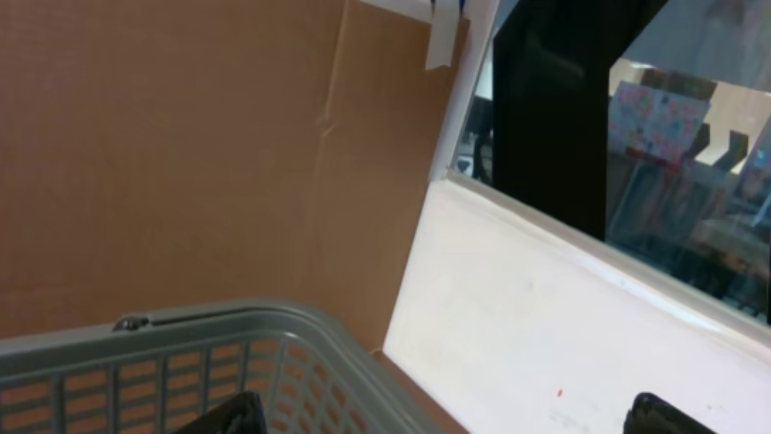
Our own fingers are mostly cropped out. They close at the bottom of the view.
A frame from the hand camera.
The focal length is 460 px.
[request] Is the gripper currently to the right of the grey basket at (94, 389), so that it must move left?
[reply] Yes
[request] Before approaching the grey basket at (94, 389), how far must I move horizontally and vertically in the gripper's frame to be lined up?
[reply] Left: 11.0 in, then down: 7.3 in
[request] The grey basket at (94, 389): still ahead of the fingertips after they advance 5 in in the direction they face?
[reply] Yes
